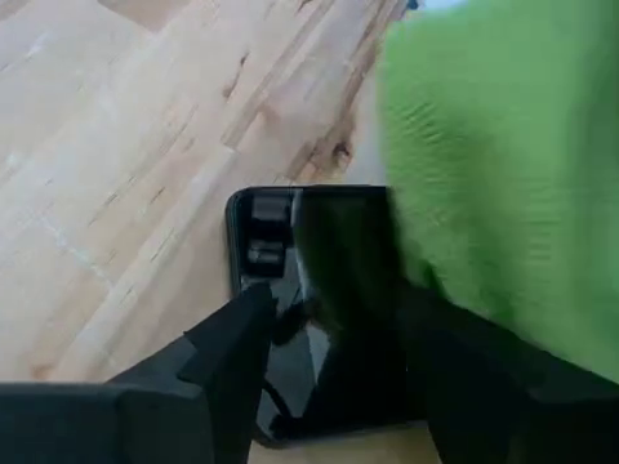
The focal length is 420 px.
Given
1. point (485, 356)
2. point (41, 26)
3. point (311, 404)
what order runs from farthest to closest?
point (41, 26) → point (311, 404) → point (485, 356)

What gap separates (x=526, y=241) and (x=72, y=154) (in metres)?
0.11

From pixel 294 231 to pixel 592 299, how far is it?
6.3 cm

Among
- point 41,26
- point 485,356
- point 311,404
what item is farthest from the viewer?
point 41,26

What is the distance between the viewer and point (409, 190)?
97mm

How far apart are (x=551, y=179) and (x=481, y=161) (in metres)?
0.01

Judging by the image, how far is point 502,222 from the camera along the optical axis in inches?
3.36

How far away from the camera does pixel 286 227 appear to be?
0.346ft

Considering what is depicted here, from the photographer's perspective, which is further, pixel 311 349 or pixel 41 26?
pixel 41 26

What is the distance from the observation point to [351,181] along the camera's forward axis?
12.4 cm

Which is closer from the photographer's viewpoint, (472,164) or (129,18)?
(472,164)

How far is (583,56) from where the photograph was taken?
75 mm

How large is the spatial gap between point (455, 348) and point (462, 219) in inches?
1.10

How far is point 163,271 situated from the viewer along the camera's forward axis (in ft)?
0.33

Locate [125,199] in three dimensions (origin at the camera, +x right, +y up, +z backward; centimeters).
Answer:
(-4.8, 0.9, -10.6)

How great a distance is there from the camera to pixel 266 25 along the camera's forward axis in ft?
0.46

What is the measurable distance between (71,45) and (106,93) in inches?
0.78

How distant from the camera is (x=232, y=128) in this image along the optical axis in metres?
0.12

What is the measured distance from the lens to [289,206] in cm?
10.7

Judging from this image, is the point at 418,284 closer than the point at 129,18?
Yes

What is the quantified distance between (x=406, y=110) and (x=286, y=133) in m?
0.04

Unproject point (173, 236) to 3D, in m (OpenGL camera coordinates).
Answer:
(-0.035, -0.001, -0.106)

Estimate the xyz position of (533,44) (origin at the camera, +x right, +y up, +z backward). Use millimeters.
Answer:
(41, 34, -79)
